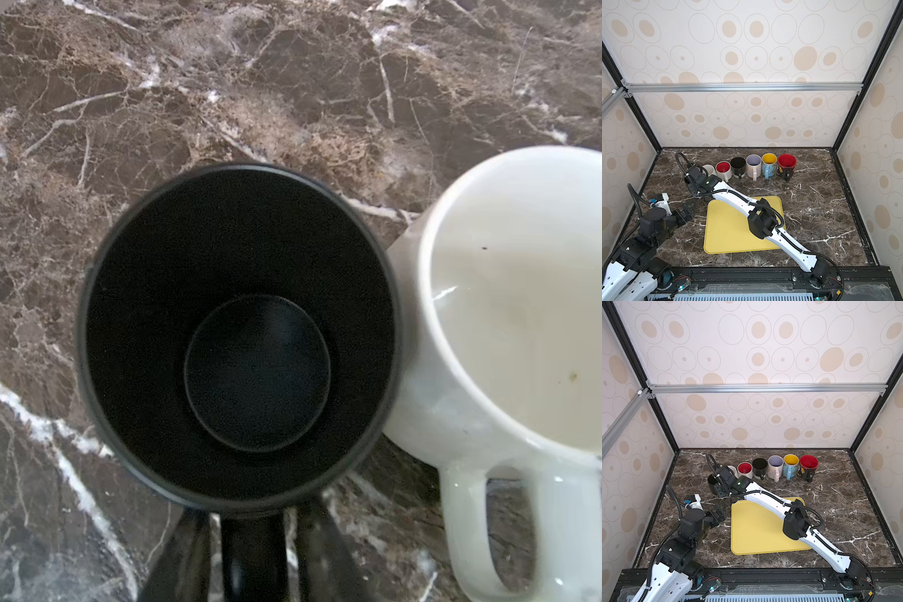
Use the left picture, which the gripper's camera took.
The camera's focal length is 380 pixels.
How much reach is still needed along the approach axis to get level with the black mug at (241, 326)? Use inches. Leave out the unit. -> 2.5
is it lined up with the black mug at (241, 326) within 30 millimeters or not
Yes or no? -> Yes.
